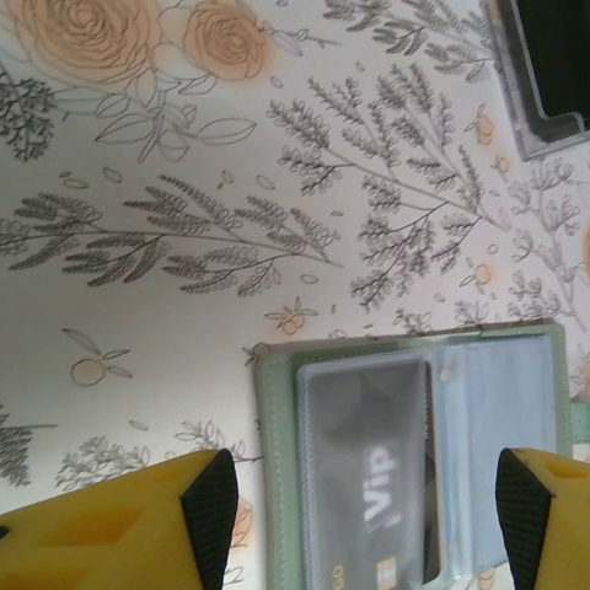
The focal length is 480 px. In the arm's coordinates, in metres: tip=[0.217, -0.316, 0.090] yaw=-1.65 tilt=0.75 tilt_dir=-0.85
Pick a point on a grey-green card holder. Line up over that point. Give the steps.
Grey-green card holder: pixel (282, 467)
Spot straight below the gripper: (239, 412)
Error right in the picture ≈ 0.011 m
Error up in the picture ≈ -0.018 m
Picture right, in the arm's axes = (cos(yaw), sin(yaw)) = (cos(-1.65), sin(-1.65)) = (-0.079, -0.997)
Picture up, in the arm's axes = (-sin(yaw), cos(yaw)) = (0.997, -0.079)
Move = error right · picture right + error up · picture up = 0.011 · (-0.079, -0.997) + (-0.018) · (0.997, -0.079) = (-0.019, -0.010) m
Target = tip + move = (0.217, -0.316) + (-0.019, -0.010) = (0.198, -0.326) m
Length of the move = √((-0.019)² + (-0.010)²) = 0.021 m
Lined up to begin with (within 0.02 m)? 0.021 ≥ 0.02, so no
